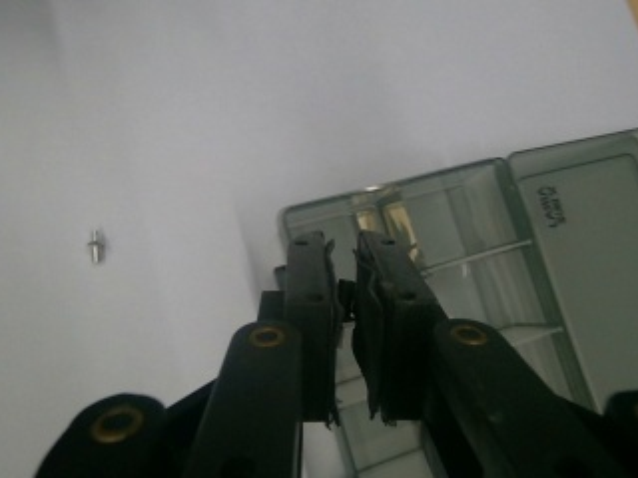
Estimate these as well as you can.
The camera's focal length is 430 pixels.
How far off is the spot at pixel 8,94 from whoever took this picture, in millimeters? 237 millimetres.
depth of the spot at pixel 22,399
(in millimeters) 213 millimetres.
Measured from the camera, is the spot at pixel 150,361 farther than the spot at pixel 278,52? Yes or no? No.
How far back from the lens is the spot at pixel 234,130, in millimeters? 257 millimetres.
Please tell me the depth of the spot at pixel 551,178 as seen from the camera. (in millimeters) 273 millimetres.
